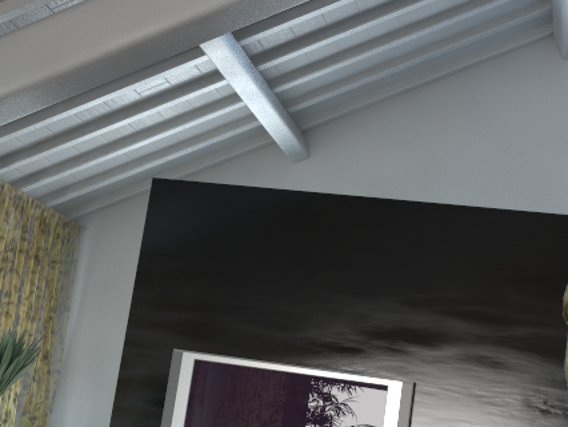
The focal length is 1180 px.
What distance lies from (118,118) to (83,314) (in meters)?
1.86

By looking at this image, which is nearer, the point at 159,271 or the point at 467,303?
the point at 467,303

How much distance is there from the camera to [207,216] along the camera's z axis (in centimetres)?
676

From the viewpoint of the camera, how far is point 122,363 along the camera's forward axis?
262 inches

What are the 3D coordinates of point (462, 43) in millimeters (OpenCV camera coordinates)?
(1178, -1129, 7895)

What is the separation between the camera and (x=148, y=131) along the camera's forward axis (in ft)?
25.5

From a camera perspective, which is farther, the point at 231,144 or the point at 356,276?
the point at 231,144

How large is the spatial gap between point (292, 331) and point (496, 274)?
1.14 metres

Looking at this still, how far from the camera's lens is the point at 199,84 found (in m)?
7.28

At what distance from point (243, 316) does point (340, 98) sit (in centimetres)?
230

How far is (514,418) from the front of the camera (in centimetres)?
613

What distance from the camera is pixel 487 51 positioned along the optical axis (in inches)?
325

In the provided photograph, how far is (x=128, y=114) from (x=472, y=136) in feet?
8.03

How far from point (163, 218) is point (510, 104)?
9.12 feet

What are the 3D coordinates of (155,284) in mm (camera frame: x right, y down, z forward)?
(-735, 407, 6729)

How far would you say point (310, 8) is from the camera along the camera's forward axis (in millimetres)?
6765

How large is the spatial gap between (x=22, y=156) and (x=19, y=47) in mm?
2090

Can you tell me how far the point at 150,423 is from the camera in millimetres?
6547

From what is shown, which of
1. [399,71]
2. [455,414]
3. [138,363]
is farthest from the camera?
[399,71]

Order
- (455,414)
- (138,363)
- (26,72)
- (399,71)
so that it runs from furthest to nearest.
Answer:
(399,71)
(138,363)
(455,414)
(26,72)

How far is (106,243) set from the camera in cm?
868

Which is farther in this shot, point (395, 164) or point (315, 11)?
point (395, 164)

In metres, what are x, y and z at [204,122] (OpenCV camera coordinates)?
(-0.54, -0.62, 7.95)
